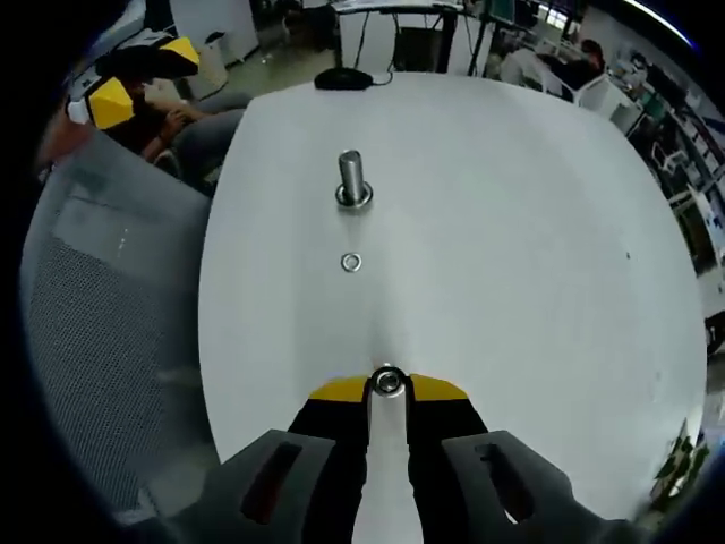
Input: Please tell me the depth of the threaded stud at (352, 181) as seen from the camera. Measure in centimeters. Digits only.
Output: 20.1
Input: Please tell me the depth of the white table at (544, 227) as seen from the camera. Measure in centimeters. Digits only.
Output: 24.0
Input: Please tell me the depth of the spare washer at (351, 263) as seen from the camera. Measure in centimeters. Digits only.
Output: 21.9
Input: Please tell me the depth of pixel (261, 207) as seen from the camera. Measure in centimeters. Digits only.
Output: 24.4
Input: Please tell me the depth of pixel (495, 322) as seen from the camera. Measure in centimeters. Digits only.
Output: 20.0
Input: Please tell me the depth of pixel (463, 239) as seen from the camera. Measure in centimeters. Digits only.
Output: 23.0
